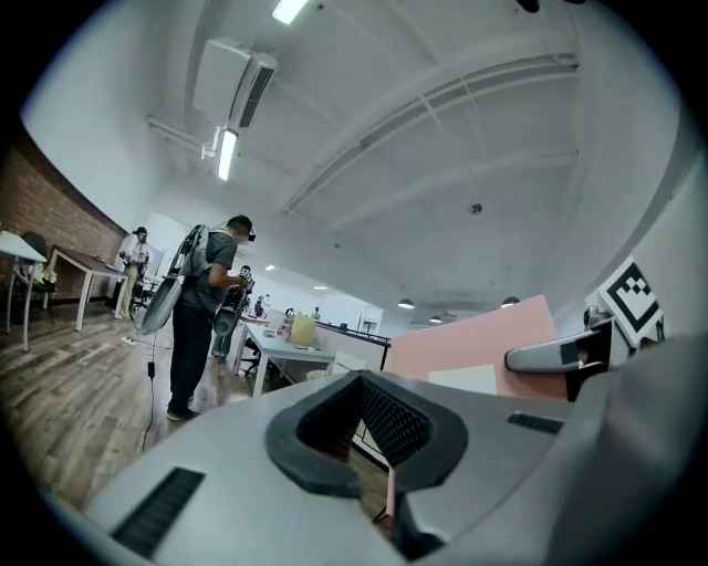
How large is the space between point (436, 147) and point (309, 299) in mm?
6218

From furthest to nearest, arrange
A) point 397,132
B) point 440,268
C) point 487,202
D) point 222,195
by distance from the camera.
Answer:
point 440,268
point 222,195
point 487,202
point 397,132

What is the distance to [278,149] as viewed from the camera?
2.18 meters

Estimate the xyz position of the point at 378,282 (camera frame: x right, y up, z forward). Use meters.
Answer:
(0.821, 0.105, 6.041)

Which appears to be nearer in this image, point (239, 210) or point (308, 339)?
point (308, 339)

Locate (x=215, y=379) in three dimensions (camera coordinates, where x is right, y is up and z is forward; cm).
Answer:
(-173.9, -116.7, 153.5)

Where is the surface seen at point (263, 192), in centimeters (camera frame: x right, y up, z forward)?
(-212.5, 213.2, 327.9)

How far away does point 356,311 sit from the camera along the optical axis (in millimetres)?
6637

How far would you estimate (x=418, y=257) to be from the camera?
456.6 cm

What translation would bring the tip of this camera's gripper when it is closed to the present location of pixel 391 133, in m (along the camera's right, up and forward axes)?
(0.431, 1.983, 1.552)

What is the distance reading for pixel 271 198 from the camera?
3.43 meters

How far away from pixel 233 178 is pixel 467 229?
519.6 cm

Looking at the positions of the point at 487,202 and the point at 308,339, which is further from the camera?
the point at 487,202

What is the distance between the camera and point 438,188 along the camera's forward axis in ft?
7.98

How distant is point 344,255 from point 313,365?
369.8 centimetres

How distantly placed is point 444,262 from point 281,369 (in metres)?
4.64

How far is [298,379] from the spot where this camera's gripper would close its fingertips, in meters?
2.48

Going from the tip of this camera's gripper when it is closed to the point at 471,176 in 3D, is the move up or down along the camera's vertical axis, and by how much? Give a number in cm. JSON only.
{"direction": "up", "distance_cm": 172.3}

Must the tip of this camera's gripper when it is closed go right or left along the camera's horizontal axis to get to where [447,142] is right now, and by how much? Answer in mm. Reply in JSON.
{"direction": "right", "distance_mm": 1196}

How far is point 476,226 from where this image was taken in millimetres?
2892

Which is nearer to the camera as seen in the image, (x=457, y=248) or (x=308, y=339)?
(x=308, y=339)

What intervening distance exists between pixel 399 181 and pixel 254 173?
9.320ft

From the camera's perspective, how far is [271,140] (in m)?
2.02

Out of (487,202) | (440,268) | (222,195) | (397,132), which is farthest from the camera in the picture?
(440,268)

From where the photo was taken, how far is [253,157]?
7.664ft

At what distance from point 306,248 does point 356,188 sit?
2.26m

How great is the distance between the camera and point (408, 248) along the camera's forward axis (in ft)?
14.24
